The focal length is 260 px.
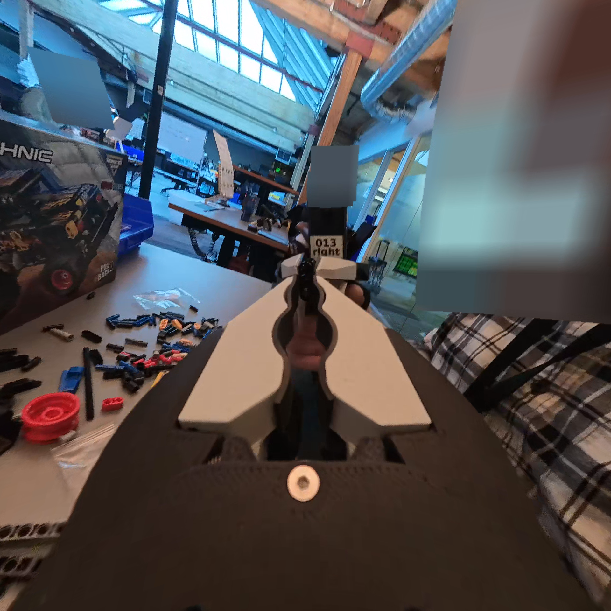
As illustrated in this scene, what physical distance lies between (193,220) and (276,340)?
1.814m

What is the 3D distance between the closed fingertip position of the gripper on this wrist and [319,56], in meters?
5.618

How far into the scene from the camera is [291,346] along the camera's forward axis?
0.836 ft

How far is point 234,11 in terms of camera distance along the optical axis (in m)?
4.426

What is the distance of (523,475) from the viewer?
0.649 ft

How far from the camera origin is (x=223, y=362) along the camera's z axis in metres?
0.080

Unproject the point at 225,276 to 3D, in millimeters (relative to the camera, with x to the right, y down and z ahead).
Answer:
(-191, -69, 611)

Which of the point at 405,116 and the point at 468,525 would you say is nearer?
the point at 468,525

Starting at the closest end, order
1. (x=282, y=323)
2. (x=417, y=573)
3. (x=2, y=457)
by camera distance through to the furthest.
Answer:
(x=417, y=573), (x=282, y=323), (x=2, y=457)

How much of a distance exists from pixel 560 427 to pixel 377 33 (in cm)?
460.7

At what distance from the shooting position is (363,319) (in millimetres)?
99

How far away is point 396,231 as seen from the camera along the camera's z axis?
166.13 inches

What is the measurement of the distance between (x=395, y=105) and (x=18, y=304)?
5196 mm

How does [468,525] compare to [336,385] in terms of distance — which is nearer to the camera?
[468,525]

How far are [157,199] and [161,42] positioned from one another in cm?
389.5

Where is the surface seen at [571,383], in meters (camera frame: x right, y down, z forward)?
(0.206, 0.060, 0.199)

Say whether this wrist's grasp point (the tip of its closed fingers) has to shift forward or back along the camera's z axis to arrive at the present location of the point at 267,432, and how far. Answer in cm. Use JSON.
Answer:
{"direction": "back", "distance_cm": 7.9}

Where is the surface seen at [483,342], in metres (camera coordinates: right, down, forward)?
(0.198, 0.041, 0.285)

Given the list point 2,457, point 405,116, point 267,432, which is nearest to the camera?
point 267,432

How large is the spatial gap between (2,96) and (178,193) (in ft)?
5.266

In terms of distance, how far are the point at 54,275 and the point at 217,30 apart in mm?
7024

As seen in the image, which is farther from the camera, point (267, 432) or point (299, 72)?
point (299, 72)

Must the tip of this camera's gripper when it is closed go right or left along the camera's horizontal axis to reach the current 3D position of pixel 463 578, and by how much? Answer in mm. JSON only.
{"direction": "right", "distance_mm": 24}

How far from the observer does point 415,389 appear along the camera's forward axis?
2.84 inches

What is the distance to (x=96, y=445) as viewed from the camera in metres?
0.190

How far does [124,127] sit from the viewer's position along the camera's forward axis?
268.4 centimetres

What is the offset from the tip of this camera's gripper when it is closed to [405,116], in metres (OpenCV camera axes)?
(1.557, -2.933, 3.850)
